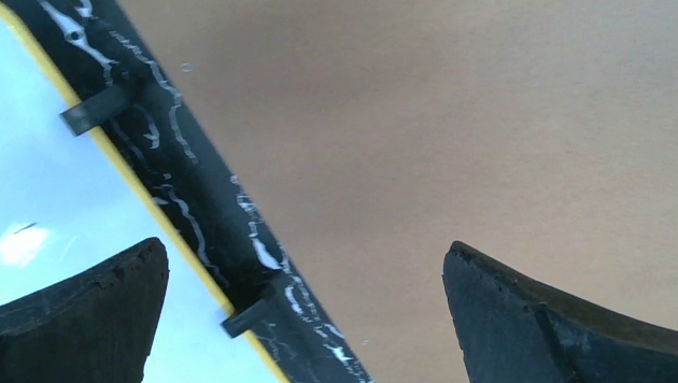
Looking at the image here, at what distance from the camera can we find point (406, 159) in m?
0.243

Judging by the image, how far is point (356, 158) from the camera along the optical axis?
0.246 meters

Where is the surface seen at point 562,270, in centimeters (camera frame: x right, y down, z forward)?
(12.4, 4.4, 26.6)

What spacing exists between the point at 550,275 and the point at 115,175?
24.5 centimetres

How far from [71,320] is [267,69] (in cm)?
16.4

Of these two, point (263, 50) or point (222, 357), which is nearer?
point (263, 50)

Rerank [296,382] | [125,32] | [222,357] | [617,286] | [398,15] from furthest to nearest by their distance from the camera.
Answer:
1. [296,382]
2. [222,357]
3. [617,286]
4. [125,32]
5. [398,15]

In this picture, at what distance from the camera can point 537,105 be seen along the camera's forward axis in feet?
0.712

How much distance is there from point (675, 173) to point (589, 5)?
0.094 m

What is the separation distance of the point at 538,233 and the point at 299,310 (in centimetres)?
16.1

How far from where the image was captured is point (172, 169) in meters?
0.270

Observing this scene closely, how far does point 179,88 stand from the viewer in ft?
0.777

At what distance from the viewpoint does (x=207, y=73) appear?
231mm

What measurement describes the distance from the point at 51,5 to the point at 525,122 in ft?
0.790

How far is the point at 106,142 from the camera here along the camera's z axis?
0.231m

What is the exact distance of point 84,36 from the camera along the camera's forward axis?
23.1 centimetres

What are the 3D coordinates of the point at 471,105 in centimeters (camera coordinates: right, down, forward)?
(6.2, -4.0, 22.2)

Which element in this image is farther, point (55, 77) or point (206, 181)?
point (206, 181)

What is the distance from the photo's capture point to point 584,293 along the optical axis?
0.897 ft

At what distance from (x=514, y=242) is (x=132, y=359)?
0.208 meters

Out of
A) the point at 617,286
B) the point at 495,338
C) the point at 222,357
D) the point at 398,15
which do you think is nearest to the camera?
the point at 495,338

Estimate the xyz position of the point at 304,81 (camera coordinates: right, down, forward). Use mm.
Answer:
(-17, -54, 227)

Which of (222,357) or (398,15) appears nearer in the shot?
(398,15)
